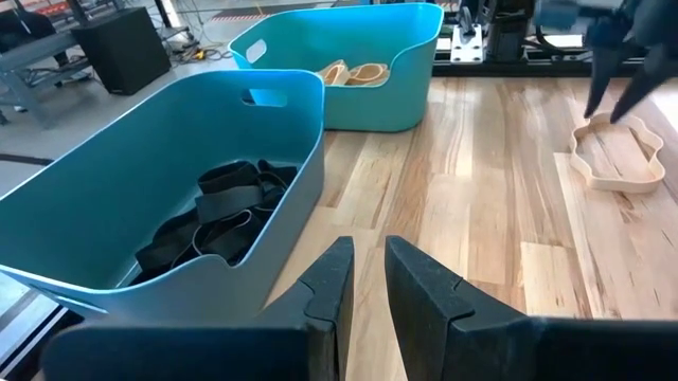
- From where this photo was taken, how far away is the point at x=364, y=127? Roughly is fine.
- 46 cm
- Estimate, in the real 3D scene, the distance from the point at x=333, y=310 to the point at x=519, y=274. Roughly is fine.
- 27 cm
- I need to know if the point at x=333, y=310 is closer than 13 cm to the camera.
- Yep
